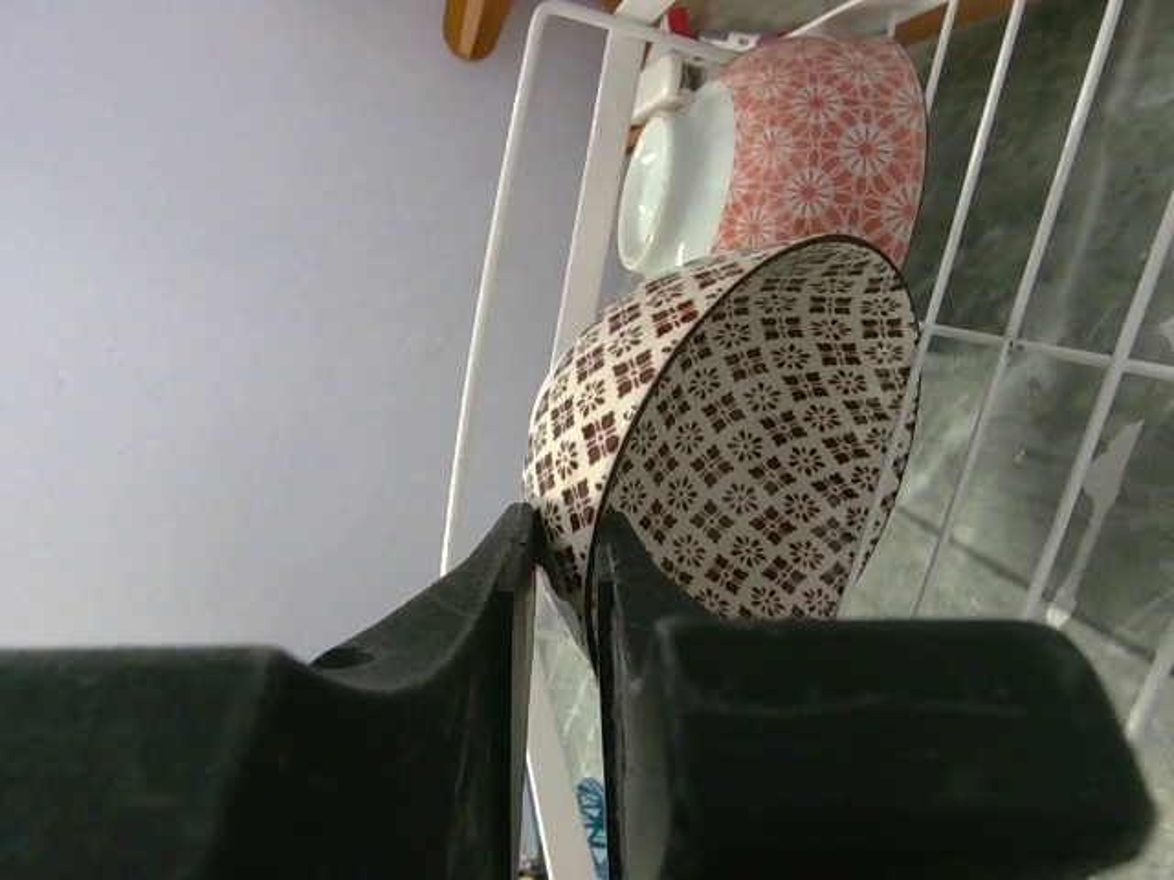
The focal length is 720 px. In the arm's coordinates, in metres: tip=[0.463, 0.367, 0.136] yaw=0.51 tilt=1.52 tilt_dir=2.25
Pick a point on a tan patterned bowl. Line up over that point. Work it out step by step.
Tan patterned bowl: pixel (719, 411)
Spot straight below the gripper: (1069, 571)
Gap right in the image ≈ -0.022 m
Gap up in the image ≈ 0.046 m
Image right, in the arm's axes = (cos(yaw), sin(yaw)) = (cos(0.51), sin(0.51)) = (0.873, 0.488)
Image up, in the arm's axes = (-sin(yaw), cos(yaw)) = (-0.488, 0.873)
Move = gap right × image right + gap up × image up = -0.022 × (0.873, 0.488) + 0.046 × (-0.488, 0.873) = (-0.042, 0.029) m
Target = tip + move = (0.463, 0.367) + (-0.042, 0.029) = (0.421, 0.396) m
Distance to move = √((-0.042)² + 0.029²) = 0.051 m
Lined up to begin with (within 0.02 m)? 0.051 ≥ 0.02, so no
